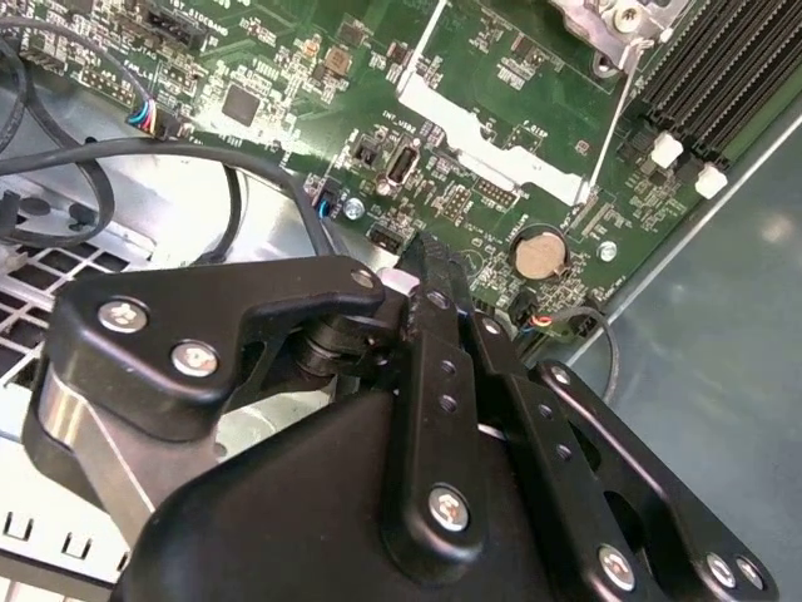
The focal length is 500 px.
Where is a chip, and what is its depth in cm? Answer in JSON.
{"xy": [241, 105], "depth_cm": 17.2}
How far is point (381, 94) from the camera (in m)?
0.17
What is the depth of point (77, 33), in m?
0.16
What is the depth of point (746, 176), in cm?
17.3
